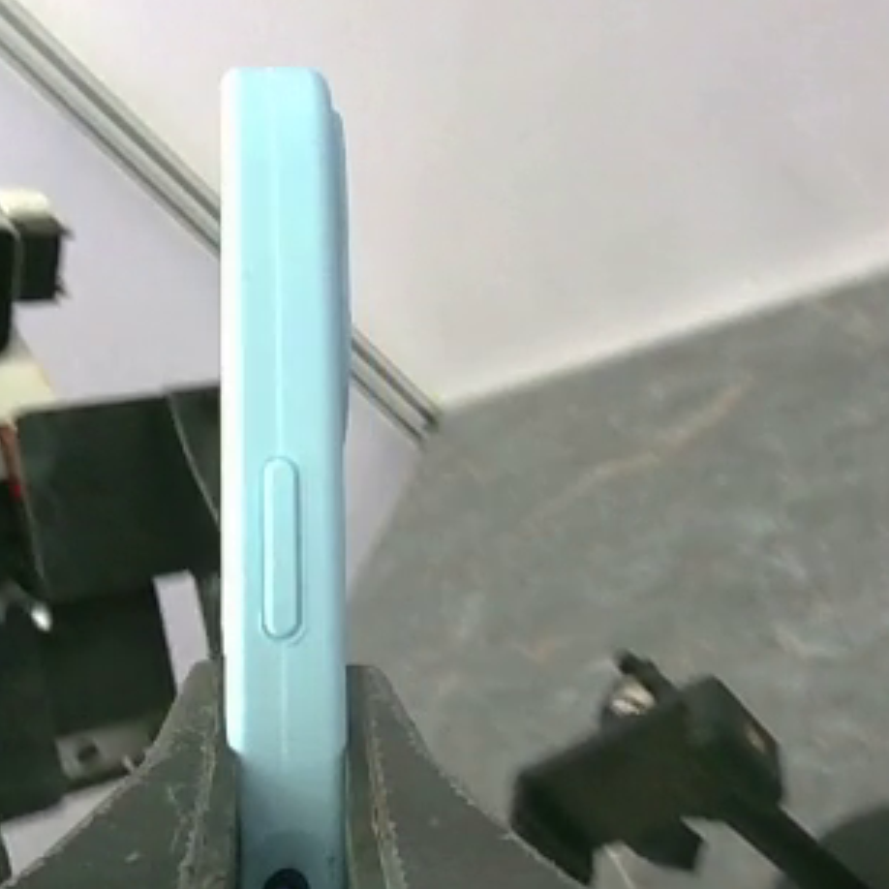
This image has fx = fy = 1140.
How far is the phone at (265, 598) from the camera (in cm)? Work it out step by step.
Real span ≈ 1.2 cm
Endpoints: (222, 598), (344, 598)
Span in the image = 344 - 222 = 122 px
Distance from the camera = focal length · real span / span in the image = 1140 · 1.2 / 122 = 11.2 cm
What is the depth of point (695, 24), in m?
0.649
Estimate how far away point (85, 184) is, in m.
0.936
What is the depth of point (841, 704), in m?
0.511
